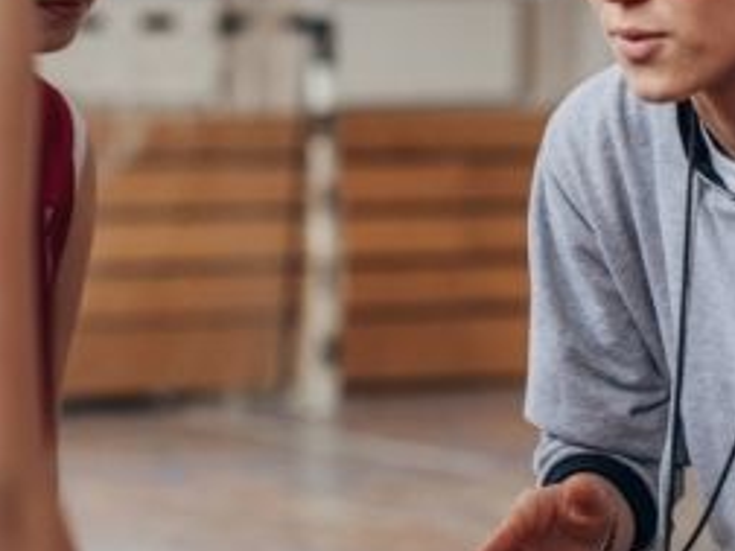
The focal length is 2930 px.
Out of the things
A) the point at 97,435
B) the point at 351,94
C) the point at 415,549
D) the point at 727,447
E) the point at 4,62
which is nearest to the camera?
the point at 4,62

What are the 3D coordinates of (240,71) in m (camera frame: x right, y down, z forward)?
(-0.64, -1.03, 14.79)

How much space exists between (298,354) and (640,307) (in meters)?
11.8

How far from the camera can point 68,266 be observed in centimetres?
247

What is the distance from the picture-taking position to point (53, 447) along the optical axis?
171cm

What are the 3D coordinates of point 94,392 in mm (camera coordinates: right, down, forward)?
(-1297, 555, 14115)

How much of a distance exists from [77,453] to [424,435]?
4.75 ft

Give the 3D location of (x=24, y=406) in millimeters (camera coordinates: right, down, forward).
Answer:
(-173, 66, 1502)

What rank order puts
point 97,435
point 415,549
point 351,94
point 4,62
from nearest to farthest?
point 4,62 < point 415,549 < point 97,435 < point 351,94

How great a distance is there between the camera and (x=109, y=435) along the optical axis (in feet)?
41.9

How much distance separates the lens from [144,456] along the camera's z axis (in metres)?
11.9

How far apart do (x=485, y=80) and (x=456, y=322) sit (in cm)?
143

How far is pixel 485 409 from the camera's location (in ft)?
44.4

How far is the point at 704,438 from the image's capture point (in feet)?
8.54

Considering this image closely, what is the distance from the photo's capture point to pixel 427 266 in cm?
1476

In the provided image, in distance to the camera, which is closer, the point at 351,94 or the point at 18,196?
the point at 18,196

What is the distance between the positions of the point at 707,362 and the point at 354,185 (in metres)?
12.3

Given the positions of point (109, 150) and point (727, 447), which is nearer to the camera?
point (727, 447)

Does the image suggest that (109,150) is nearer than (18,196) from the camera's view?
No

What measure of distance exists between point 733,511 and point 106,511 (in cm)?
750

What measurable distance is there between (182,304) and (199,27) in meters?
1.40

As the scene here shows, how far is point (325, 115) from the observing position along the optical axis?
46.9 ft

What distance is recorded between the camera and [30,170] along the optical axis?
5.05ft
